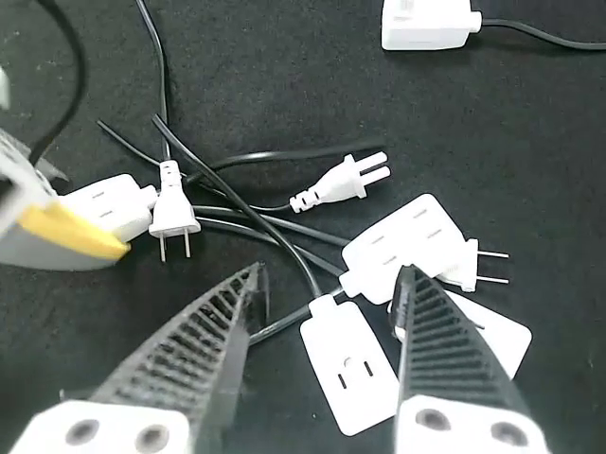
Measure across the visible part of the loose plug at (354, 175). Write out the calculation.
Physical size ≈ 4.3 cm
Opposite edges: (316, 205), (384, 154)
Apparent size = √((384 - 316)² + (205 - 154)²) = 85 px
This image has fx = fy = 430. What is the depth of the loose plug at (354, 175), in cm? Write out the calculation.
Depth = focal length × physical size / apparent size = 430 × 4.3 / 85 = 21.8 cm
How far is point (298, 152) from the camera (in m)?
0.24
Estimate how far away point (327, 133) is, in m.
0.24
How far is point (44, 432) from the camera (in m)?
0.07
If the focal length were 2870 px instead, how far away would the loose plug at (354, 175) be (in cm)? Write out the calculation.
Depth = focal length × physical size / apparent size = 2870 × 4.3 / 85 = 145.2 cm
